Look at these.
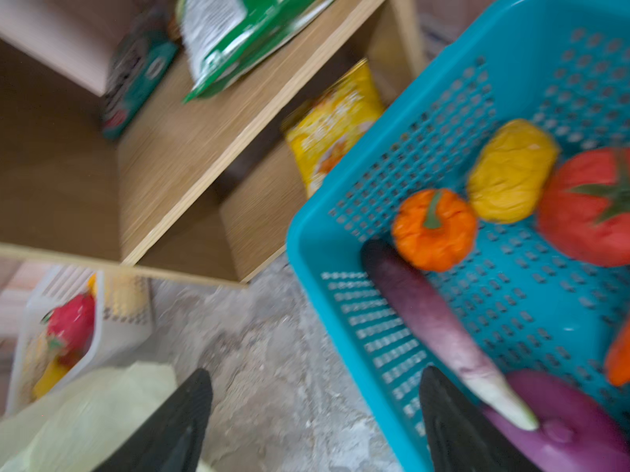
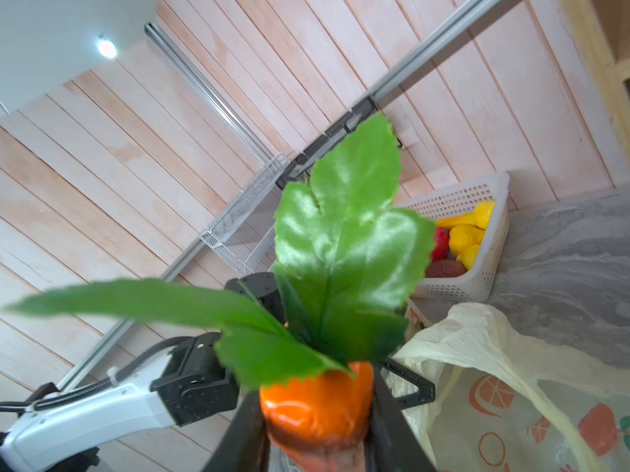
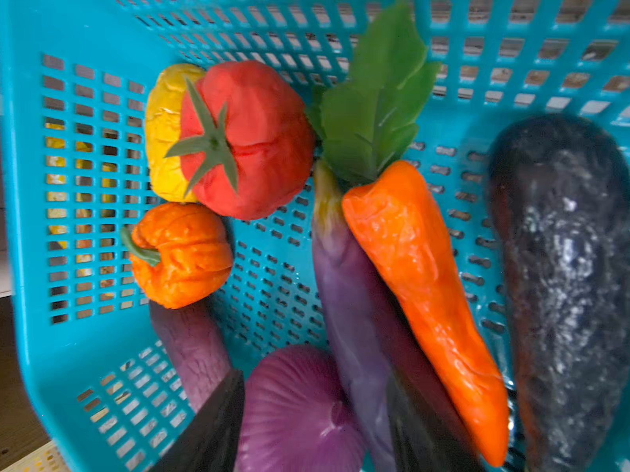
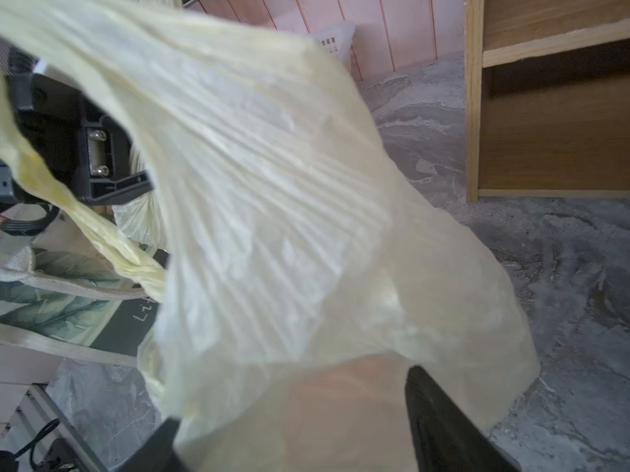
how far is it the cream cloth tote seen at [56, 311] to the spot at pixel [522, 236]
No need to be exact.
49 cm
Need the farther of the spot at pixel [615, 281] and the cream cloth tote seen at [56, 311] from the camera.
the cream cloth tote seen at [56, 311]
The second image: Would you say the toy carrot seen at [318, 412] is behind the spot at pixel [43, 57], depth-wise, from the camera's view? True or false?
false
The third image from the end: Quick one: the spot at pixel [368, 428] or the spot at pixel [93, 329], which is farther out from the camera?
the spot at pixel [93, 329]
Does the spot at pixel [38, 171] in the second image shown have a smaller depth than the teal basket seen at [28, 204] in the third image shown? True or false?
false
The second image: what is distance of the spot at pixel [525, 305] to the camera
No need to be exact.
43 cm
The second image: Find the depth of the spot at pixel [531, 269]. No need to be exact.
46 cm
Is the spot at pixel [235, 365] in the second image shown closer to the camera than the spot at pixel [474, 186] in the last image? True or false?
true
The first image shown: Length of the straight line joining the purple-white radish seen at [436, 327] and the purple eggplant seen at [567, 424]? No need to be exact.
8 cm
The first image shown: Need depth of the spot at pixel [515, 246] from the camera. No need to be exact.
23 cm
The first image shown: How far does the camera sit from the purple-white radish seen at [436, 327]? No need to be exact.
20 cm
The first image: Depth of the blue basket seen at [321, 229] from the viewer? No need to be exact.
24 cm
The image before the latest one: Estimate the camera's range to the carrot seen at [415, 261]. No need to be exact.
11 cm
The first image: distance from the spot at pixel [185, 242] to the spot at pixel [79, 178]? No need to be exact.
12 cm
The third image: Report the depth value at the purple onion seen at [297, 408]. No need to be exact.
13 cm
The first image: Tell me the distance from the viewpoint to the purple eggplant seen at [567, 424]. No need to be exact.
16 cm
